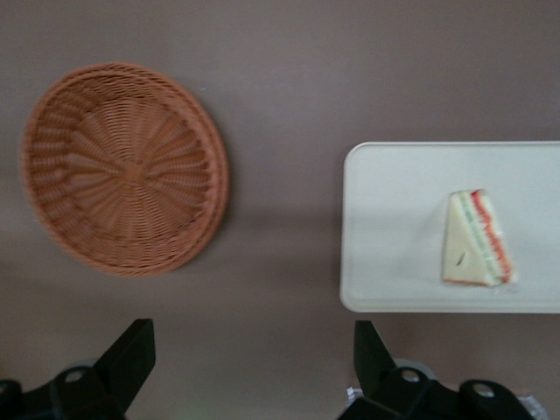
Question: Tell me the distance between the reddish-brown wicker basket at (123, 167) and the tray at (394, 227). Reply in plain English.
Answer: From the reddish-brown wicker basket at (123, 167) to the tray at (394, 227) it is 41.9 centimetres.

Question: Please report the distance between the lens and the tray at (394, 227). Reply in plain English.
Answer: Relative to the camera, the tray at (394, 227) sits at a depth of 52.0 centimetres.

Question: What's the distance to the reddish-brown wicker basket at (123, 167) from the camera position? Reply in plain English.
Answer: From the viewpoint of this photo, the reddish-brown wicker basket at (123, 167) is 50.6 centimetres away.

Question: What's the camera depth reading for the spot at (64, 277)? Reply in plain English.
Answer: The z-distance from the camera to the spot at (64, 277) is 56.1 centimetres.

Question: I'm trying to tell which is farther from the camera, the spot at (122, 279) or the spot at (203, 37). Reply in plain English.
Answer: Of the pair the spot at (122, 279) and the spot at (203, 37), the one farther out is the spot at (122, 279).

